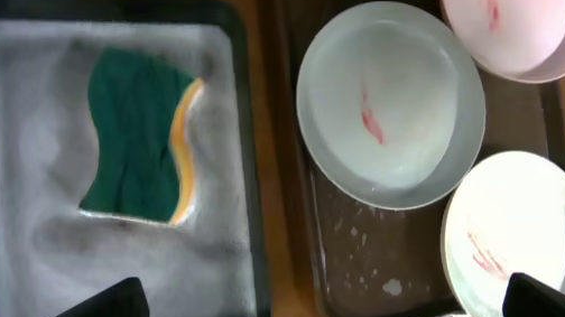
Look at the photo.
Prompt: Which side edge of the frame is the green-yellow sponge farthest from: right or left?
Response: right

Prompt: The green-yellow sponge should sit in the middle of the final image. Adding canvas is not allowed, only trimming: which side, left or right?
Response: right

